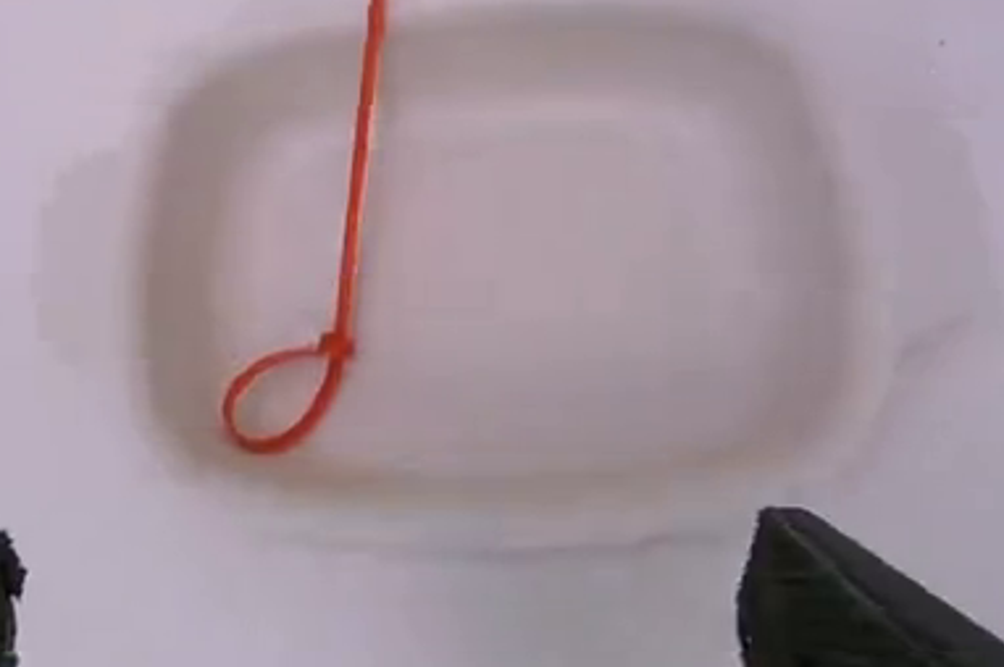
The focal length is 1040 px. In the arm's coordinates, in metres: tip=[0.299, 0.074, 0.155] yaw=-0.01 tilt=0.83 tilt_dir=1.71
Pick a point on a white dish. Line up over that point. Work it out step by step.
White dish: pixel (821, 219)
Where the gripper would land: (508, 586)
Gap right in the picture ≈ 0.087 m
Gap up in the picture ≈ 0.088 m
Picture right, in the arm's axes = (cos(yaw), sin(yaw)) = (cos(-0.01), sin(-0.01)) = (1.000, -0.010)
Picture up, in the arm's axes = (-sin(yaw), cos(yaw)) = (0.010, 1.000)
Move = gap right · picture right + gap up · picture up = 0.087 · (1.000, -0.010) + 0.088 · (0.010, 1.000) = (0.088, 0.087) m
Goal = tip + move = (0.299, 0.074) + (0.088, 0.087) = (0.387, 0.161) m
Distance to move = √(0.088² + 0.087²) = 0.124 m
Lined up before the move (within 0.02 m)? 0.124 ≥ 0.02, so no
